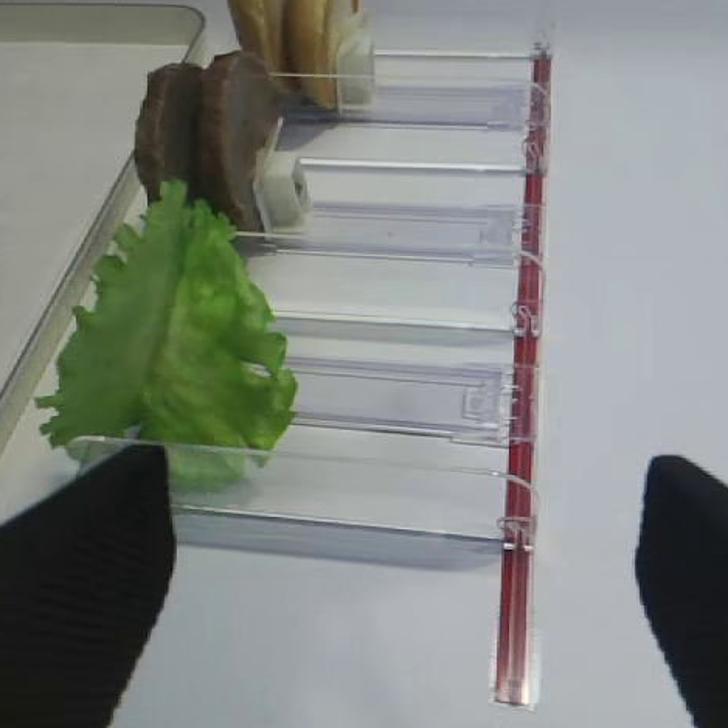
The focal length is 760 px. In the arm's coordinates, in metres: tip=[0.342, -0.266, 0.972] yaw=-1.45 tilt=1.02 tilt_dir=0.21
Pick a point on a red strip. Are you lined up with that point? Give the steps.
Red strip: pixel (517, 561)
Spot straight below the gripper: (483, 706)
Error right in the image ≈ 0.016 m
Error up in the image ≈ 0.051 m
Image right, in the arm's axes = (cos(yaw), sin(yaw)) = (cos(-1.45), sin(-1.45)) = (0.121, -0.993)
Image up, in the arm's axes = (-sin(yaw), cos(yaw)) = (0.993, 0.121)
Move = error right · image right + error up · image up = 0.016 · (0.121, -0.993) + 0.051 · (0.993, 0.121) = (0.053, -0.010) m
New position = tip + move = (0.342, -0.266) + (0.053, -0.010) = (0.395, -0.276) m
Length of the move = √(0.053² + (-0.010)²) = 0.054 m
Lined up (within 0.02 m)? 0.054 ≥ 0.02, so no
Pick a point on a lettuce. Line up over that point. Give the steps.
Lettuce: pixel (176, 359)
Spot straight below the gripper: (483, 706)
Error right in the image ≈ -0.109 m
Error up in the image ≈ 0.115 m
Image right, in the arm's axes = (cos(yaw), sin(yaw)) = (cos(-1.45), sin(-1.45)) = (0.121, -0.993)
Image up, in the arm's axes = (-sin(yaw), cos(yaw)) = (0.993, 0.121)
Move = error right · image right + error up · image up = -0.109 · (0.121, -0.993) + 0.115 · (0.993, 0.121) = (0.101, 0.122) m
New position = tip + move = (0.342, -0.266) + (0.101, 0.122) = (0.443, -0.144) m
Length of the move = √(0.101² + 0.122²) = 0.158 m
Lined up already (within 0.02 m)? 0.158 ≥ 0.02, so no
